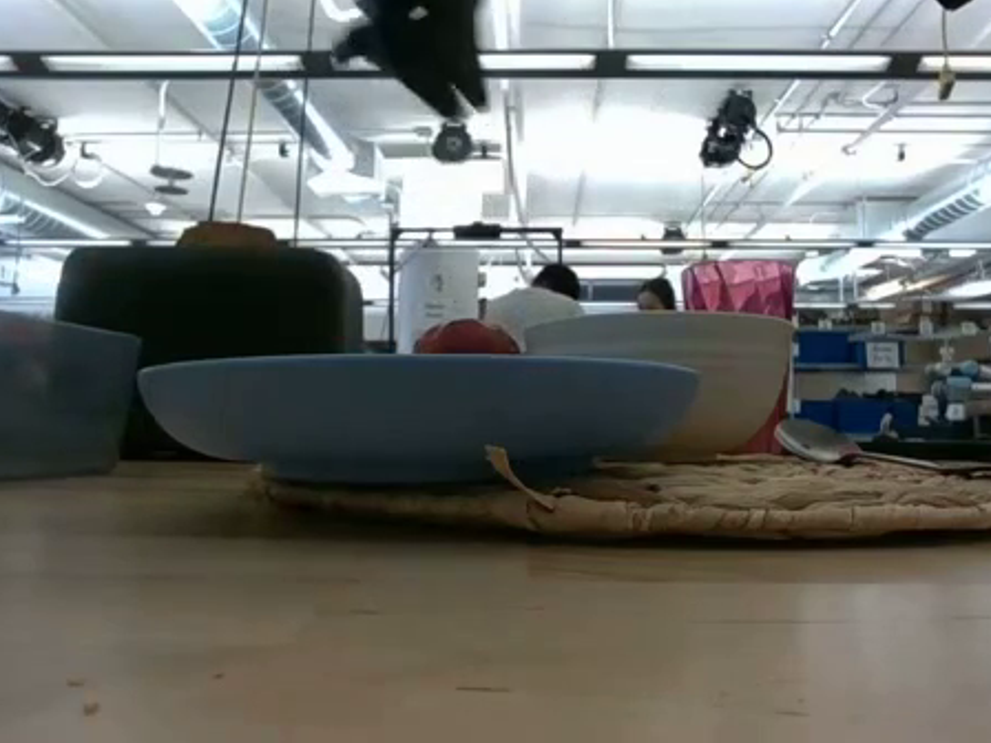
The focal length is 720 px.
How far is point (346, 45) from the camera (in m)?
0.530
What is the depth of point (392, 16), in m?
0.504
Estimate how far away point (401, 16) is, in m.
0.512
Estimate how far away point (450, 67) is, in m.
0.485
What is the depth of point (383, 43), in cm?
51.5
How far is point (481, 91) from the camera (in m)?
0.502
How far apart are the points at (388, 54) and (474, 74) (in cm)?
6.8
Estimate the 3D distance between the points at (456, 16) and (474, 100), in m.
0.055
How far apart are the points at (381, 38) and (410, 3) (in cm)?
3.4
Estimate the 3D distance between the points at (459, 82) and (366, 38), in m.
0.089
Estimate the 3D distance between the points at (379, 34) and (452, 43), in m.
0.069
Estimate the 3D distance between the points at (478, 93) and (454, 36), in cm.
4.0
